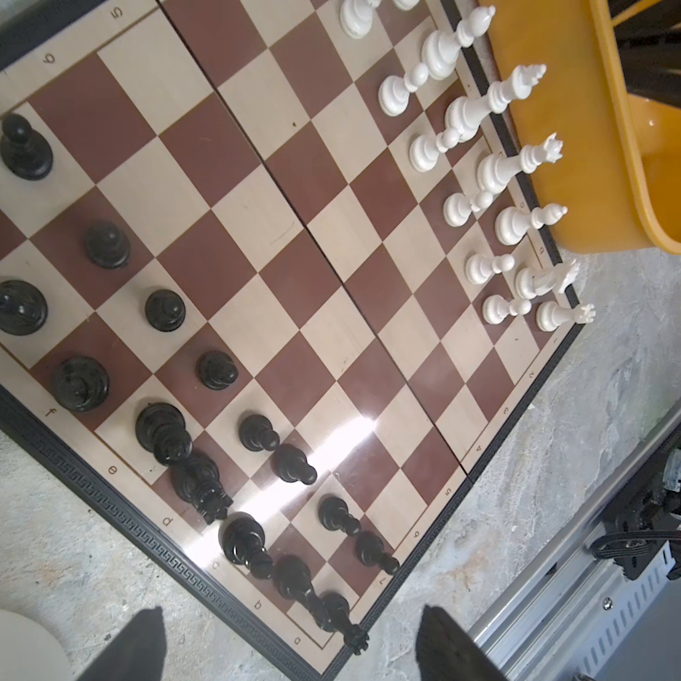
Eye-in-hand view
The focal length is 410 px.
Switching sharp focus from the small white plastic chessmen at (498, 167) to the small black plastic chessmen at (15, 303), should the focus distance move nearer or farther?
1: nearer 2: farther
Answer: 1
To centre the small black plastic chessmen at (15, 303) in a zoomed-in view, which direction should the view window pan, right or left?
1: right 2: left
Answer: 2
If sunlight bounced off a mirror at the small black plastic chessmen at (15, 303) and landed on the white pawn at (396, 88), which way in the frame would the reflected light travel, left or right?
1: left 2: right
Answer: 2
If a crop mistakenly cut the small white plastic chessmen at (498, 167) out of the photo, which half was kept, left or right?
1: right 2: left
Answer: 2
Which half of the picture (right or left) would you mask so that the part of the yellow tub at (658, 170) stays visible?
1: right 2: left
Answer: 2
